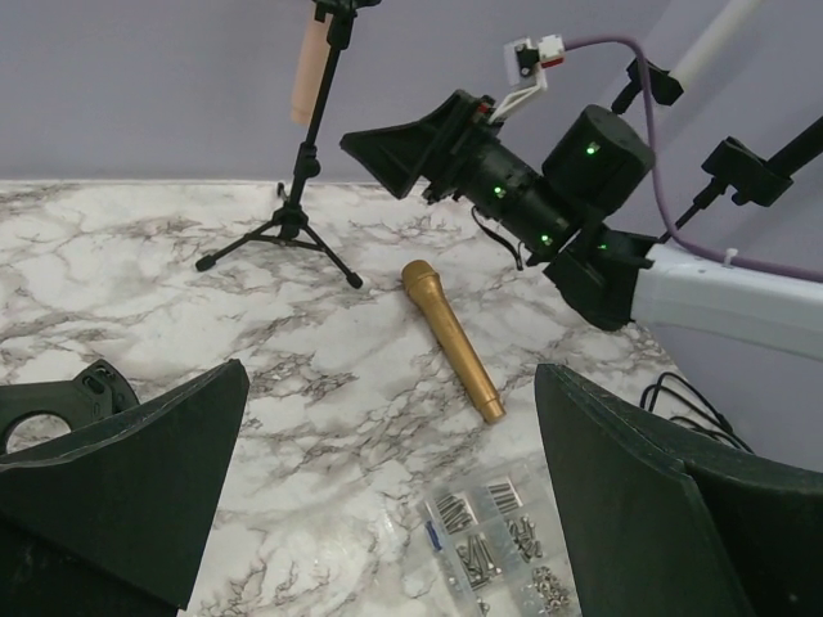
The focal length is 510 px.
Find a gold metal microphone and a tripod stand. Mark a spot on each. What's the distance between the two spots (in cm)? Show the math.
Gold metal microphone: pixel (421, 282), depth ≈ 65.8 cm
Tripod stand: pixel (289, 217), depth ≈ 60.1 cm
Gap across the image ≈ 17.3 cm
Depth gap = 65.8 − 60.1 = 5.7 cm
Distance = √(gap across the image² + depth gap²) = √(17.3² + 5.7²) = 18.2 cm
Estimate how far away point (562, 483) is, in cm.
12.3
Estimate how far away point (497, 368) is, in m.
0.673
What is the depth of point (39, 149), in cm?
55.5
